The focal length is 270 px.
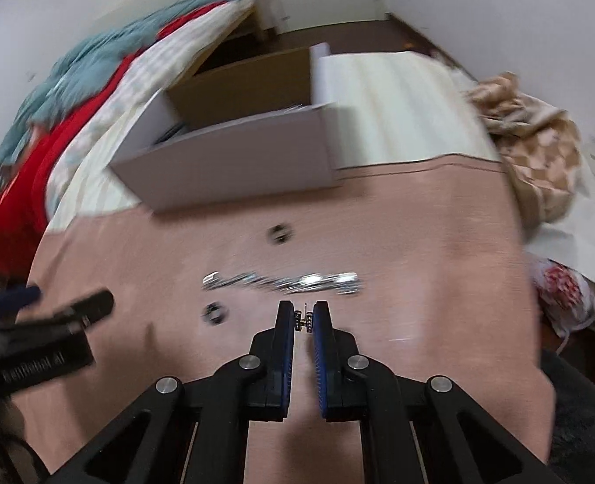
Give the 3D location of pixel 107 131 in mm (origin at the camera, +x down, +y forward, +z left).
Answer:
(-211, 392, 365)

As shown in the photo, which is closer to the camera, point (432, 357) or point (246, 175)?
point (432, 357)

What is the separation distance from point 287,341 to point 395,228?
0.365 feet

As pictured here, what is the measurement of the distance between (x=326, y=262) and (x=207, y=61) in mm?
2218

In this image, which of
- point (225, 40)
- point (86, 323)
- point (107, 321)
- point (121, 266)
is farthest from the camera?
point (225, 40)

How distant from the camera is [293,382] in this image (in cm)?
13.4

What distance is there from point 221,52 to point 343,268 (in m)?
2.339

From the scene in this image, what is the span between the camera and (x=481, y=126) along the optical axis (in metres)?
0.199

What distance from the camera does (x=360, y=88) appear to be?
0.259 meters

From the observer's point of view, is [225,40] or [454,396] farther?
[225,40]

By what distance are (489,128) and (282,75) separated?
0.503 m

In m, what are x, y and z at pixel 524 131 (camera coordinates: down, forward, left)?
(-0.260, 0.426, -0.534)

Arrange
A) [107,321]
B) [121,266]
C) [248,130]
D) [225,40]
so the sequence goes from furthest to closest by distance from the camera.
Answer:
[225,40]
[121,266]
[107,321]
[248,130]

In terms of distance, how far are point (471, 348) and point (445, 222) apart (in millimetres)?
83

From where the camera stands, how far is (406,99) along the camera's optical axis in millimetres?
233

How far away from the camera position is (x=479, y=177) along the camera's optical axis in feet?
0.562

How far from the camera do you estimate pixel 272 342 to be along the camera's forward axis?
3.48 inches

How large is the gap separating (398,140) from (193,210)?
0.184m

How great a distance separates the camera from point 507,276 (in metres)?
0.132

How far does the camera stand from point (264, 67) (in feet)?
0.710

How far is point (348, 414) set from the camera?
0.063 meters

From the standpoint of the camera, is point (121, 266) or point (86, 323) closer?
point (86, 323)

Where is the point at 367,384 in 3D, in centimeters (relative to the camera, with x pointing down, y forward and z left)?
(3.9, 6.5, -1.9)
